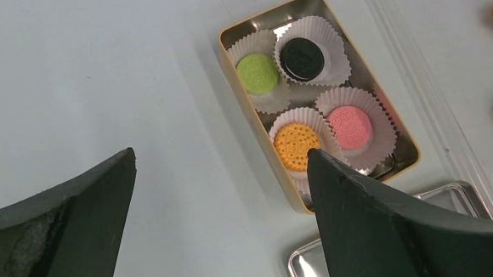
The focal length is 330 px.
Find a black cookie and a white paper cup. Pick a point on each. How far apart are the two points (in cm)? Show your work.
Black cookie: pixel (301, 56), depth ≈ 34.0 cm
White paper cup: pixel (312, 27), depth ≈ 34.4 cm
Difference in the image plane ≈ 3.3 cm
Depth difference = 34.4 − 34.0 = 0.4 cm
Total distance = √(difference in the image plane² + depth difference²) = √(3.3² + 0.4²) = 3.3 cm
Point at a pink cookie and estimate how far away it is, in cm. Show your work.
Pixel: (350, 122)
Edge pixels: (343, 106), (360, 148)
Size in pixels = √((360 − 343)² + (148 − 106)²) = 45 px
Actual size ≈ 4.4 cm
Depth = focal length × actual size / size in pixels = 330 × 4.4 / 45 = 32.3 cm
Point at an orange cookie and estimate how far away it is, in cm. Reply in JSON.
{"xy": [295, 139], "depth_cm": 31.9}
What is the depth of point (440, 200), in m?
0.319
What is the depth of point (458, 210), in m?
0.316
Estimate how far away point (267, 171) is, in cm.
33.0
